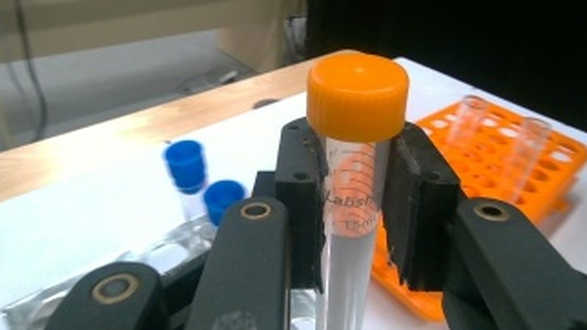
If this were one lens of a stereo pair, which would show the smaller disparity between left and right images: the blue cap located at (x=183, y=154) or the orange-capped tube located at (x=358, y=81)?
the blue cap

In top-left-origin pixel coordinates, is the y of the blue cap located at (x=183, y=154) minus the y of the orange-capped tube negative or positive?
positive

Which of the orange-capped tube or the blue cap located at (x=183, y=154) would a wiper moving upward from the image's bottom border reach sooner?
the blue cap

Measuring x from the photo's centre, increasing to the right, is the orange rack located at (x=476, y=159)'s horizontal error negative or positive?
positive

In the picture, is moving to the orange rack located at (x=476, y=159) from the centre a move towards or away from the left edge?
away from

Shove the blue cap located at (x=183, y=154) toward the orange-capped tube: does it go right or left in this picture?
right

